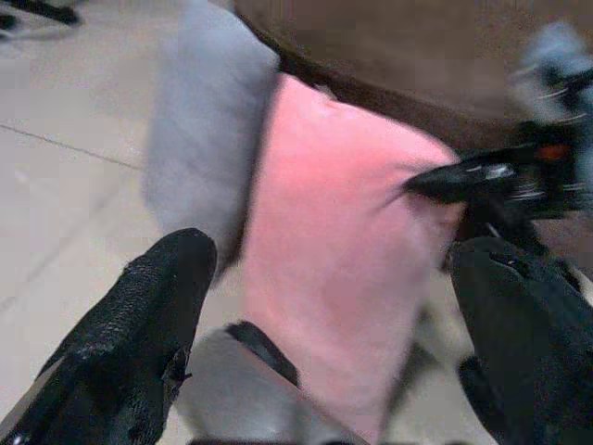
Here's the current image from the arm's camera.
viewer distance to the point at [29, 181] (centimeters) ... 84.4
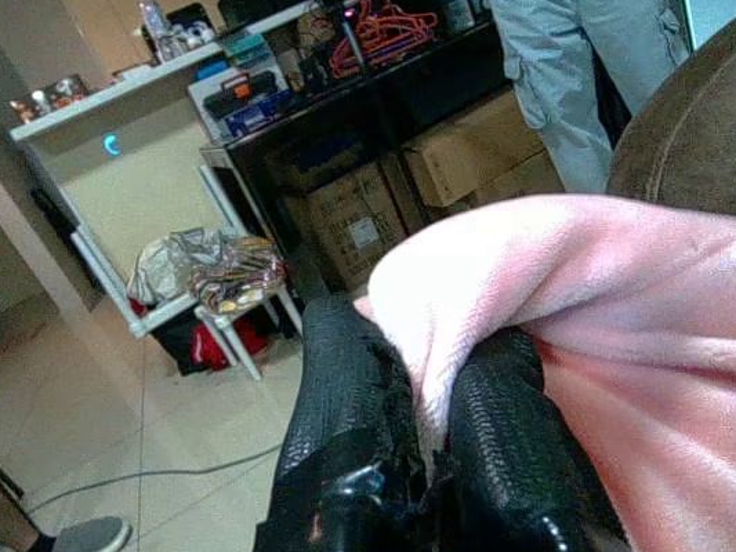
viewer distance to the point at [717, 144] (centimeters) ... 48.9
